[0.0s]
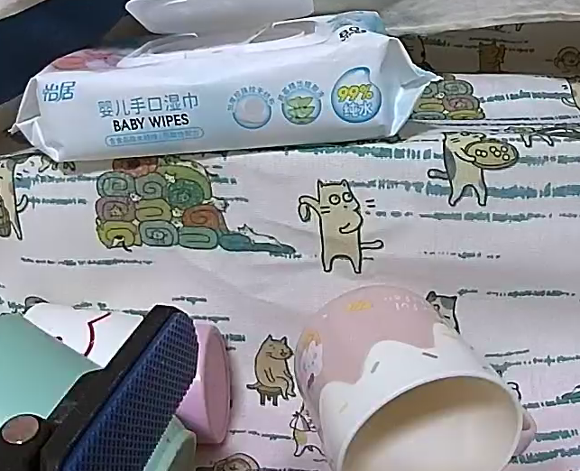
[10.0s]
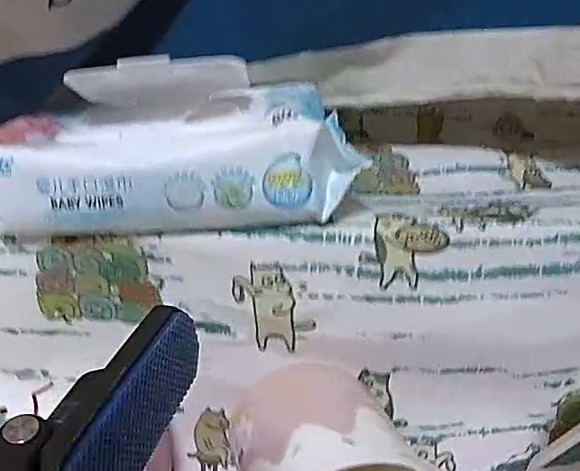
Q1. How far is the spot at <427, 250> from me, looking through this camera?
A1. 0.277 m

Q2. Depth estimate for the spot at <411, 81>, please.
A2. 0.340 m

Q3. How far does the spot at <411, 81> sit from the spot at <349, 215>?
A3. 0.107 m

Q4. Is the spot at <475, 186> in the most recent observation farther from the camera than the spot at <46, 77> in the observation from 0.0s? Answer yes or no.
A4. yes

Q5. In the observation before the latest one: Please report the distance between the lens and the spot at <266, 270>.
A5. 0.299 m

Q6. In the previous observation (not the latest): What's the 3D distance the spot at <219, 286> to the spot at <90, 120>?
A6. 0.112 m

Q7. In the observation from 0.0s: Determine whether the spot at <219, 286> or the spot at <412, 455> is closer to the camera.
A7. the spot at <412, 455>

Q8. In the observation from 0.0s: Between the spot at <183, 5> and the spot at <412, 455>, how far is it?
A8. 0.259 m

